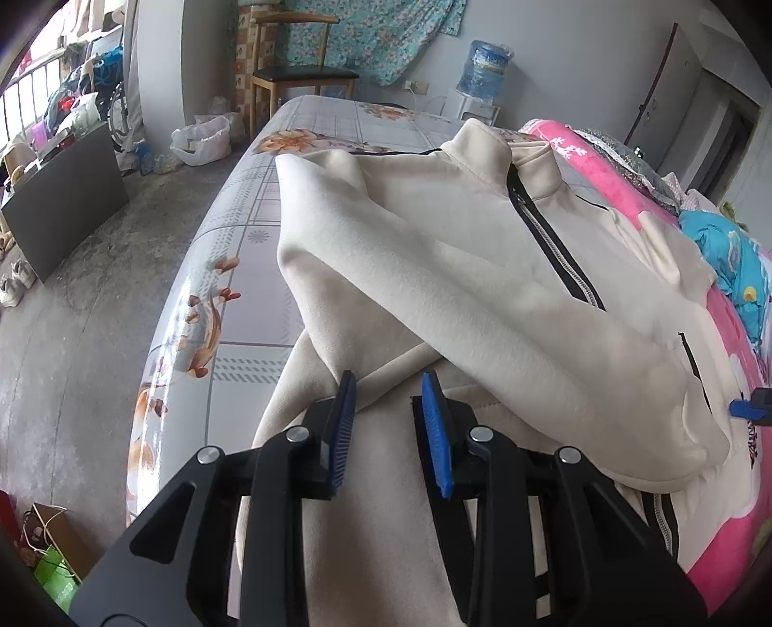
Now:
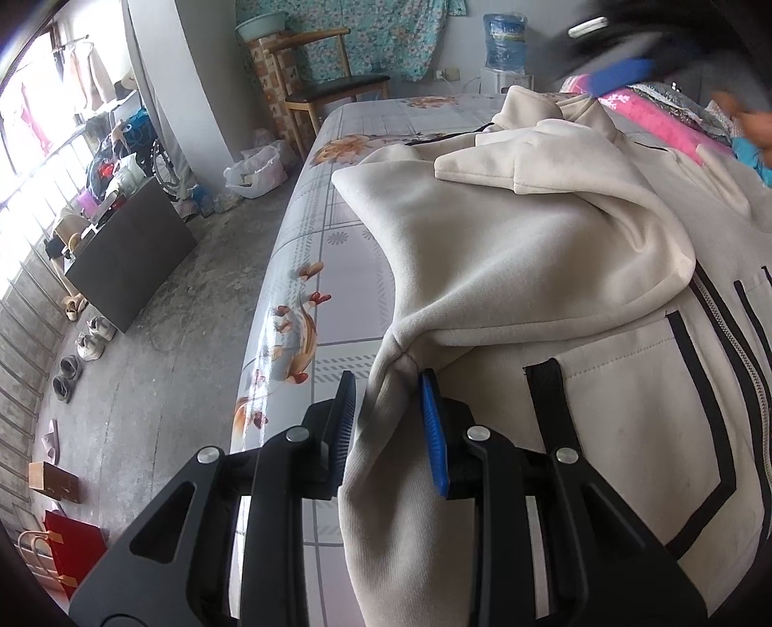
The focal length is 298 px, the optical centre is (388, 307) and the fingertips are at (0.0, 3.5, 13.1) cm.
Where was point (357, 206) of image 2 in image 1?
[283, 209]
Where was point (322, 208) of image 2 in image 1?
[251, 201]
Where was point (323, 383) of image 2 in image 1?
[220, 381]
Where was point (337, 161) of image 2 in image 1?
[279, 154]
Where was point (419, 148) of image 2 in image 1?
[360, 159]
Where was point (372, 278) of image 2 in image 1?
[282, 285]
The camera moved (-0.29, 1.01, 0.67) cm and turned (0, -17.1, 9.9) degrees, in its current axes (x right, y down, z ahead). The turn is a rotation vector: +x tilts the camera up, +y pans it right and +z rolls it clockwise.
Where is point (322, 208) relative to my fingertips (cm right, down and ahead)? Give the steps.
Same point in image 1: (251, 201)
Lens distortion: too large to triangulate
Depth by eye ≈ 23.4 cm
Right of the camera ≈ -5.5 cm
Down from the camera ≈ -8.3 cm
Offset = (right, down, depth) - fingertips = (-5.5, -8.3, 23.4) - (0.0, 3.5, 13.1) = (-5.5, -11.8, 10.3) cm
Between the fingers? no
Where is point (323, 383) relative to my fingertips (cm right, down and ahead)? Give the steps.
Same point in image 1: (220, 381)
Lens distortion: too large to triangulate
Depth by eye ≈ 13.7 cm
Right of the camera ≈ -3.1 cm
Down from the camera ≈ 3.6 cm
Offset = (right, down, depth) - fingertips = (-3.1, 3.6, 13.7) - (0.0, 3.5, 13.1) = (-3.1, 0.1, 0.6) cm
Between the fingers? maybe
